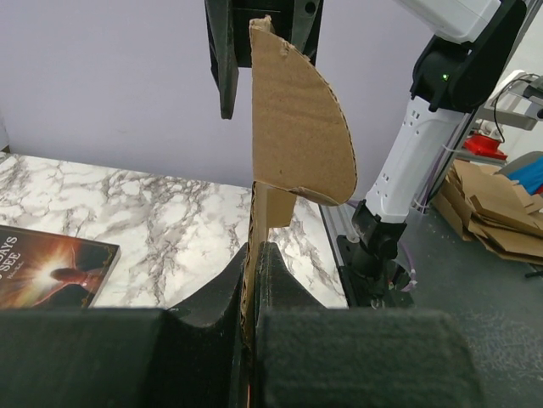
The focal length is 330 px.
[INFO] farther-by point (x=381, y=183) vs point (x=55, y=395): 518 mm.
[INFO] point (x=51, y=171) distance from viewpoint: 709 mm.
[INFO] point (x=277, y=280) distance to camera: 97 mm.
[INFO] distance from point (x=55, y=395) to point (x=381, y=183): 556 mm.
[INFO] point (x=24, y=184) distance from viewpoint: 656 mm.
[INFO] point (x=152, y=190) or point (x=255, y=262) farther away: Point (x=152, y=190).
